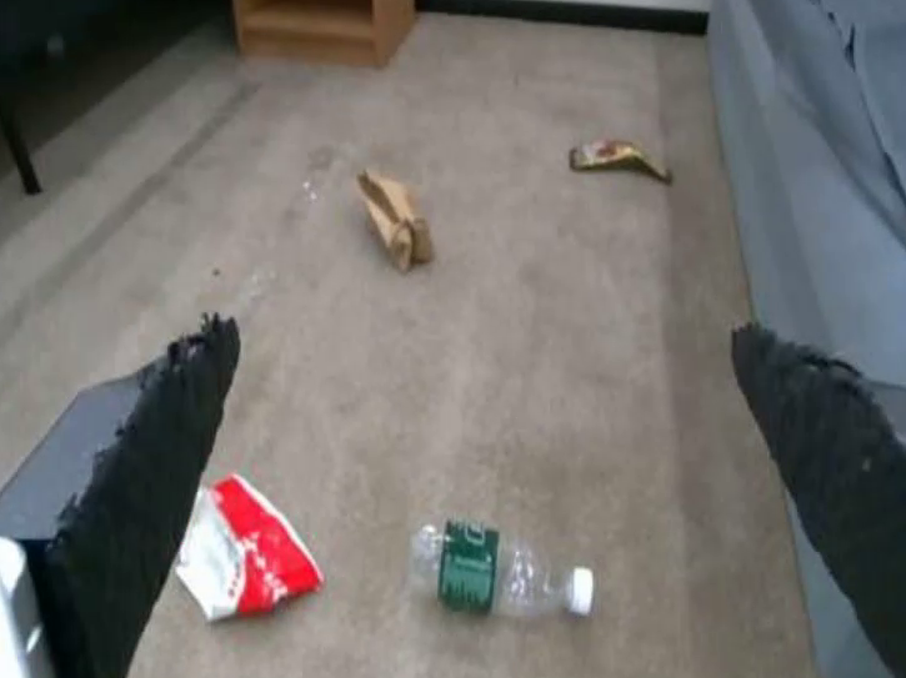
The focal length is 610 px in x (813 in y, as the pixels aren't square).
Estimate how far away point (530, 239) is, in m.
1.050
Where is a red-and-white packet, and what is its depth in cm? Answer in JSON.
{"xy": [249, 548], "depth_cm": 62.9}
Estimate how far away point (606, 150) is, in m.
1.209
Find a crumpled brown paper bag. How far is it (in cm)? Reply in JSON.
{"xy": [396, 219], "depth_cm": 99.6}
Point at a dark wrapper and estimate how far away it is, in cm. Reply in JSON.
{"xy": [616, 159], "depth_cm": 118.5}
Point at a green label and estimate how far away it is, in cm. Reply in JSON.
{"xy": [467, 568], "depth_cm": 57.7}
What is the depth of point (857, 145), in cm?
58.8
